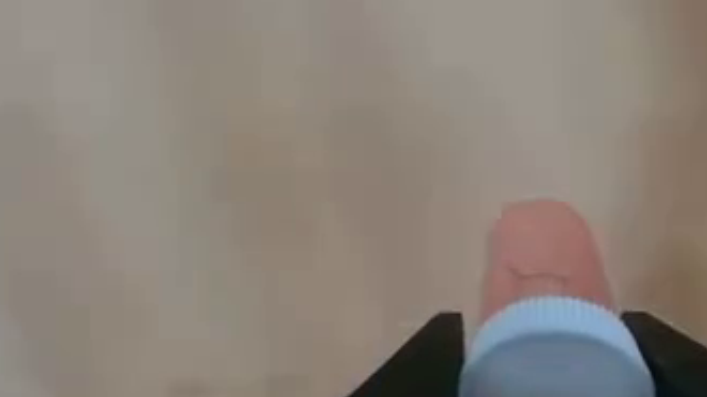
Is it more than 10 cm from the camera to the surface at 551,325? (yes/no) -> no
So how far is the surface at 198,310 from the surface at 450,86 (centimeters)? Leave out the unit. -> 13.4
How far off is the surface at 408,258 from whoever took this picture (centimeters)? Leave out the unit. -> 28.3
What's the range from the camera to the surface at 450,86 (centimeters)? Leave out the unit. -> 27.5
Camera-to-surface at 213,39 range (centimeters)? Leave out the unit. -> 27.3
